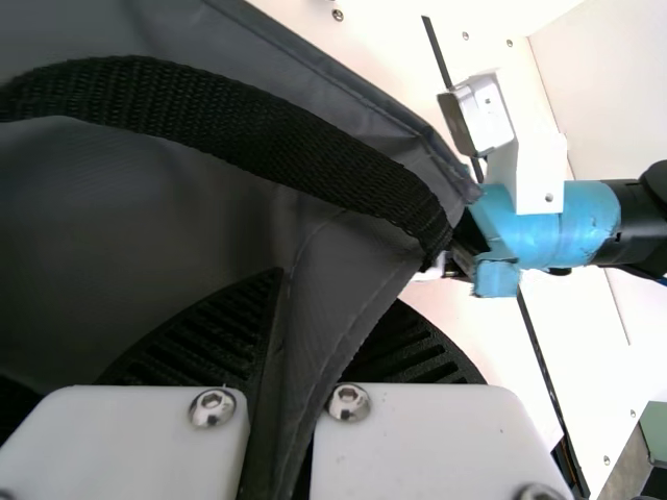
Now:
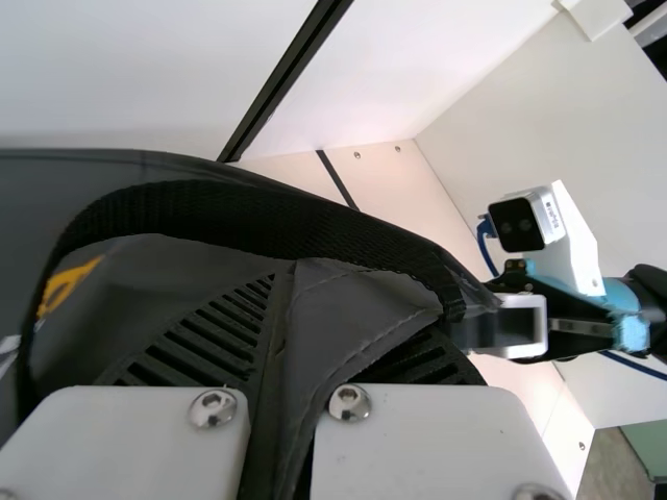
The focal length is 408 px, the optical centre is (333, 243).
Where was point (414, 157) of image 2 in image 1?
[520, 49]
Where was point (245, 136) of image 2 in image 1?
out of view
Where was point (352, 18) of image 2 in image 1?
out of view
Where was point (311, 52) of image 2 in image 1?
out of view
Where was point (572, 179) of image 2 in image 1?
out of view
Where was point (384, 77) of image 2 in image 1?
out of view
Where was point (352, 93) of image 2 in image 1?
out of view
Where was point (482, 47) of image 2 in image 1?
out of view
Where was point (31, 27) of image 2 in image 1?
out of view
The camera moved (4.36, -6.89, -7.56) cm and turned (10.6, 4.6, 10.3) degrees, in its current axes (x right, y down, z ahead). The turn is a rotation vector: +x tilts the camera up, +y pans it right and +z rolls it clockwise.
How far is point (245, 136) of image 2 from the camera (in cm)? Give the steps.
Match in image 1: out of view, so can't triangulate
Depth ≈ 50.5 cm
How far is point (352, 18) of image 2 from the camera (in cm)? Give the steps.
Match in image 1: out of view, so can't triangulate
Depth ≈ 39.9 cm
